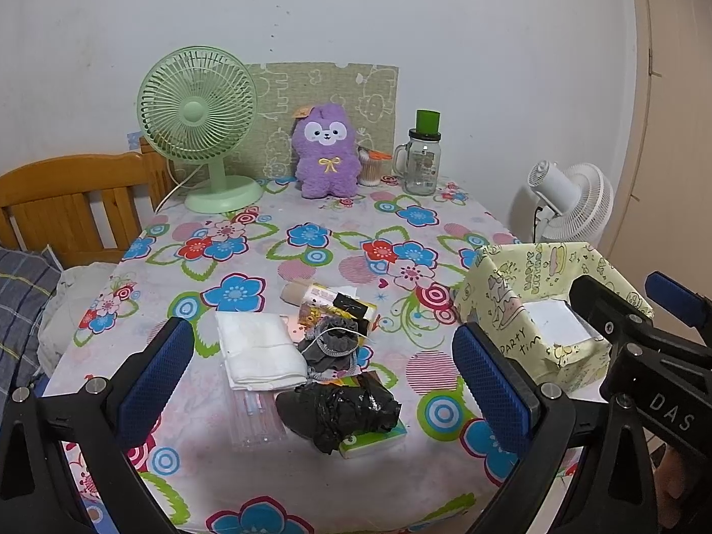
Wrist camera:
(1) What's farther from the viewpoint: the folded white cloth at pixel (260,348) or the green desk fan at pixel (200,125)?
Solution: green desk fan
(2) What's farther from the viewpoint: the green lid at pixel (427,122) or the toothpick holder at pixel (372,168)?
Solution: toothpick holder
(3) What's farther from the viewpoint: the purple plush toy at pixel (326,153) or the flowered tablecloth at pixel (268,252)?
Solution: purple plush toy
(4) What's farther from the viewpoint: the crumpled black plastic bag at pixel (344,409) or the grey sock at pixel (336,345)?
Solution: grey sock
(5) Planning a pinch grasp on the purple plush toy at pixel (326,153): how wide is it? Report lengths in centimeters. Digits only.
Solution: 12.8
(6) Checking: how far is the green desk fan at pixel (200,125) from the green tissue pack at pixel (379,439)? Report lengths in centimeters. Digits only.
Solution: 49.7
